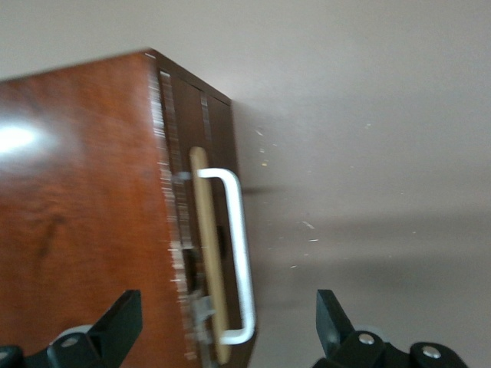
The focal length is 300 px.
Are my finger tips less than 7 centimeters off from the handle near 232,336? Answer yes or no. No.
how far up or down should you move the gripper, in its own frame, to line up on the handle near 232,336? Down by 8.3 centimeters.
